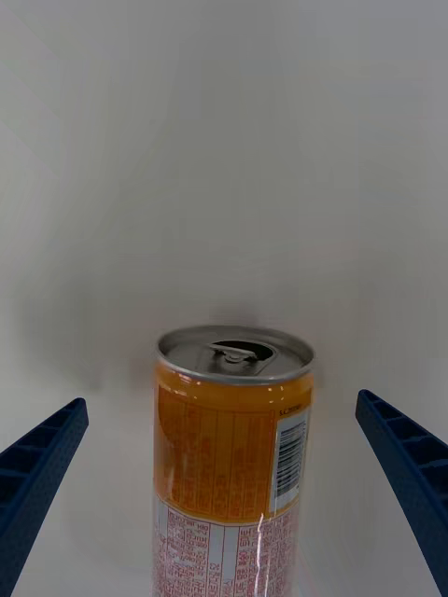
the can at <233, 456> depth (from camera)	10cm.
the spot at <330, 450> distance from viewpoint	16cm.
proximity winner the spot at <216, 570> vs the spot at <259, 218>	The spot at <216, 570>.
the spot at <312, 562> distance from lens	17cm.
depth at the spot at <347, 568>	17cm.
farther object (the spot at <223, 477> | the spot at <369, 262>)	The spot at <369, 262>.
